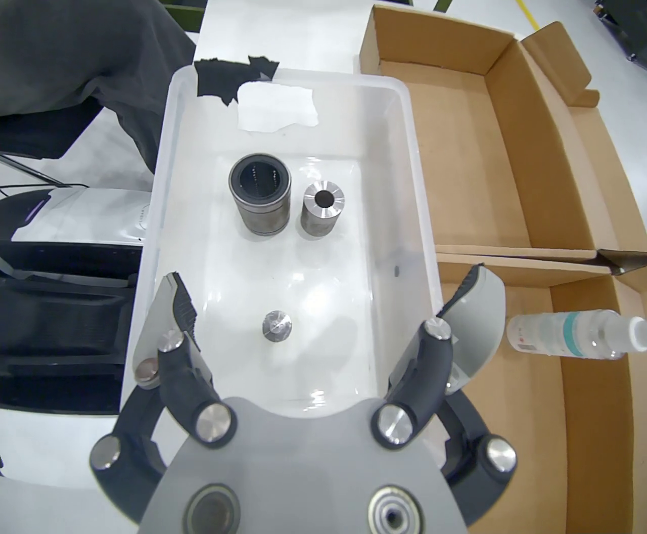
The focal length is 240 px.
Prompt: What's the depth to the small metal plug at (275, 325)?
Response: It's 189 millimetres away.

Prompt: What is the depth value of pixel (272, 229)?
Response: The depth is 247 millimetres.

Prompt: Is pixel (321, 267) or pixel (103, 486) the nearer one?
Response: Pixel (103, 486), I think.

Prompt: As seen in the photo, which lies farther from the camera: pixel (238, 434) or pixel (541, 192)?
Response: Pixel (541, 192) is more distant.

Prompt: Which is the more faraway one, pixel (549, 40) or pixel (71, 315)?
Response: Pixel (71, 315) is the farther one.

Prompt: What's the 3D distance pixel (71, 315) to the small metal plug at (275, 325)?
Response: I'd say 561 millimetres.

